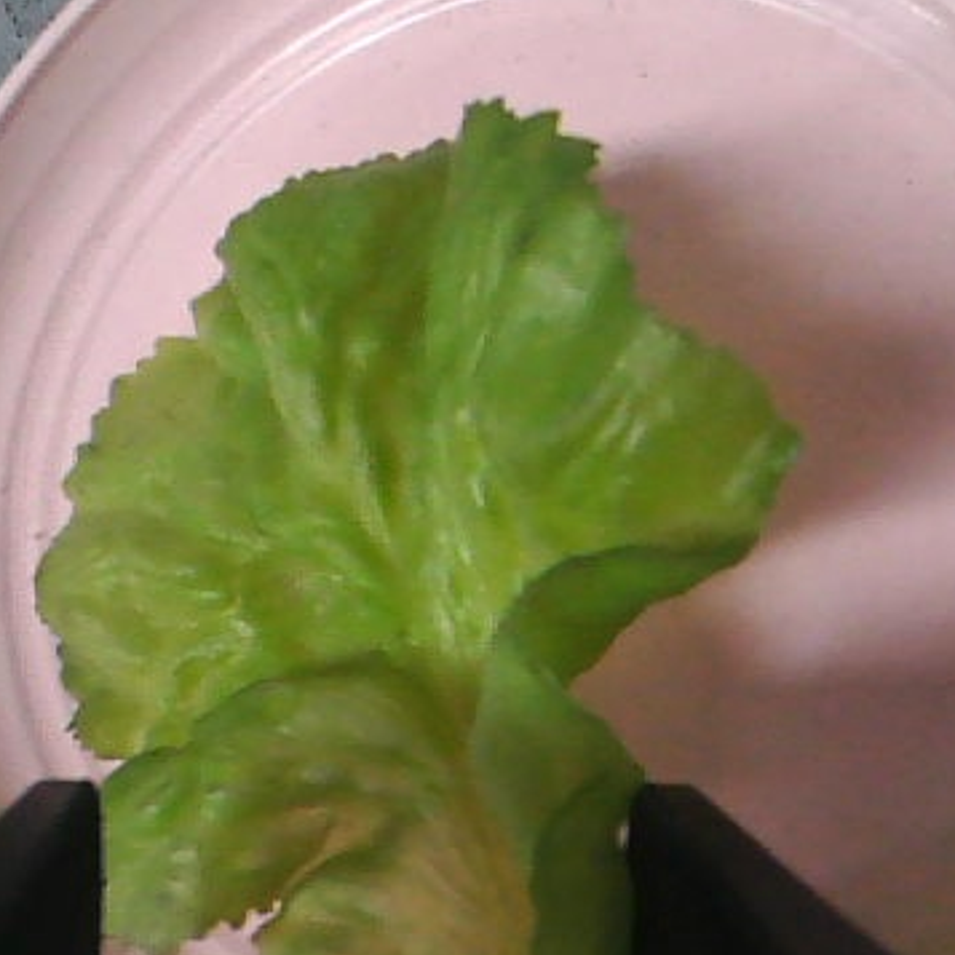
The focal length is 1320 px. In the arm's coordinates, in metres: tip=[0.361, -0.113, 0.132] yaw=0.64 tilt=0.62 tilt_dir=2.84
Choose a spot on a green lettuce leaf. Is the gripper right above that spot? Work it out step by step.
Green lettuce leaf: pixel (378, 504)
Going straight down, the gripper lands at: (386, 873)
Offset right in the image ≈ -0.007 m
Offset up in the image ≈ 0.038 m
Image right, in the arm's axes = (cos(yaw), sin(yaw)) = (cos(0.64), sin(0.64)) = (0.802, 0.597)
Image up, in the arm's axes = (-sin(yaw), cos(yaw)) = (-0.597, 0.802)
Move = offset right × image right + offset up × image up = -0.007 × (0.802, 0.597) + 0.038 × (-0.597, 0.802) = (-0.028, 0.026) m
Goal = tip + move = (0.361, -0.113) + (-0.028, 0.026) = (0.333, -0.087) m
Distance to move = √((-0.028)² + 0.026²) = 0.038 m
Lined up (within 0.02 m)? 0.038 ≥ 0.02, so no
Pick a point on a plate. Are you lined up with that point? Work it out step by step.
Plate: pixel (913, 175)
Going straight down, the gripper lands at: (386, 873)
Offset right in the image ≈ 0.048 m
Offset up in the image ≈ 0.086 m
Image right, in the arm's axes = (cos(yaw), sin(yaw)) = (cos(0.64), sin(0.64)) = (0.802, 0.597)
Image up, in the arm's axes = (-sin(yaw), cos(yaw)) = (-0.597, 0.802)
Move = offset right × image right + offset up × image up = 0.048 × (0.802, 0.597) + 0.086 × (-0.597, 0.802) = (-0.013, 0.098) m
Goal = tip + move = (0.361, -0.113) + (-0.013, 0.098) = (0.348, -0.015) m
Distance to move = √((-0.013)² + 0.098²) = 0.099 m
Lined up (within 0.02 m)? 0.099 ≥ 0.02, so no
